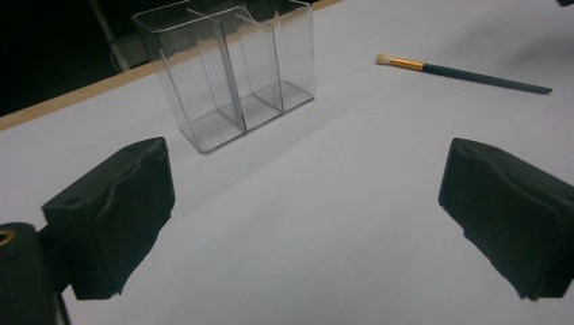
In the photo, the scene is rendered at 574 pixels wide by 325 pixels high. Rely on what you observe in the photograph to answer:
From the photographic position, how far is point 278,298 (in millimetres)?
150

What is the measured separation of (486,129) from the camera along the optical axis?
0.23 metres

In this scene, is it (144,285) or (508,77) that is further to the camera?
(508,77)

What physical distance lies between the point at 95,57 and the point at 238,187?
1.55 metres

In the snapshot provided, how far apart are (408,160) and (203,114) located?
0.518 ft

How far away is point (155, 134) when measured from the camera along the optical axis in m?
0.28

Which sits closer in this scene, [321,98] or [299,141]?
[299,141]

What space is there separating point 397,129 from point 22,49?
1530mm

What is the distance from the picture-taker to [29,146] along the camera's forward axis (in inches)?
11.24

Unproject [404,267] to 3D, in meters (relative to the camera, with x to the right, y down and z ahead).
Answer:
(0.062, 0.055, 0.155)

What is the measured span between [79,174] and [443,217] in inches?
10.96

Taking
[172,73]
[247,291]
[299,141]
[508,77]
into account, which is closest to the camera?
[247,291]

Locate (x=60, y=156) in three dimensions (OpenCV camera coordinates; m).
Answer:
(-0.209, -0.006, 0.268)

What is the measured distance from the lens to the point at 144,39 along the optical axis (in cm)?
21.0

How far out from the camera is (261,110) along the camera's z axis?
25.9 centimetres

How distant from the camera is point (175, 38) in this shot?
0.19 meters

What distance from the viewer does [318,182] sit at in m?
0.21

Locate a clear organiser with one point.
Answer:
[230, 71]
